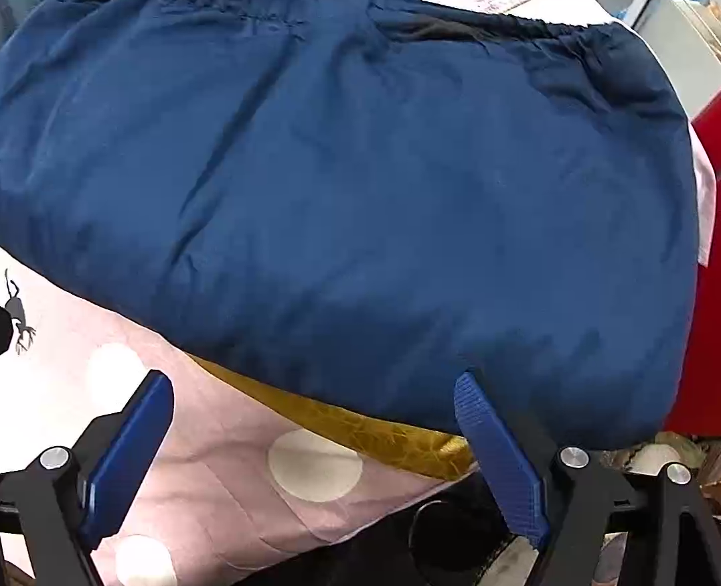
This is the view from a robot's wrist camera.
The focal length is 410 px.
- If you measured from the camera, would the spot at pixel [82, 323] or the spot at pixel [535, 88] be closer?
Options: the spot at pixel [82, 323] | the spot at pixel [535, 88]
- the spot at pixel [535, 88]
- If you measured from the camera, would the spot at pixel [232, 446] or the spot at pixel [366, 347] be closer?
Options: the spot at pixel [366, 347] | the spot at pixel [232, 446]
- the spot at pixel [366, 347]
- If you measured from the camera, would the spot at pixel [381, 186] or the spot at pixel [225, 12] be closer?
Options: the spot at pixel [381, 186] | the spot at pixel [225, 12]
- the spot at pixel [381, 186]
- What's the distance to the spot at pixel [109, 406] from the camera position?
Options: 14.0 inches | 6.7 inches | 60.9 inches | 29.2 inches
- 14.0 inches
- The spot at pixel [109, 406] is how far from the spot at pixel [535, 88]?
Options: 10.8 inches | 18.1 inches | 6.4 inches
- 18.1 inches
